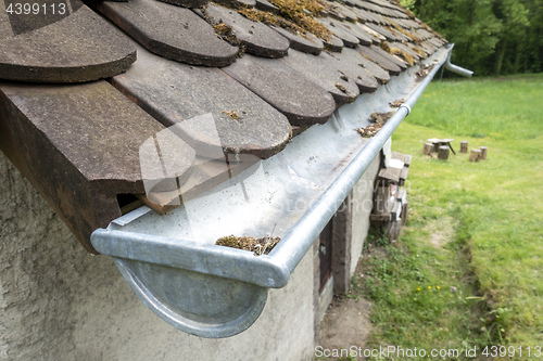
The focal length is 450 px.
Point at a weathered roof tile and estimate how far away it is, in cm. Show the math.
Pixel: (204, 100)
Edges: (126, 72), (285, 143)
Size in pixels = √((285 - 126)² + (143 - 72)²) = 174 px
Real size ≈ 15.0 cm
Depth = focal length × real size / size in pixels = 450 × 15.0 / 174 = 38.8 cm
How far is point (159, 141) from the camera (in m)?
0.336
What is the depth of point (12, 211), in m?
0.413
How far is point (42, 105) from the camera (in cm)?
31.9
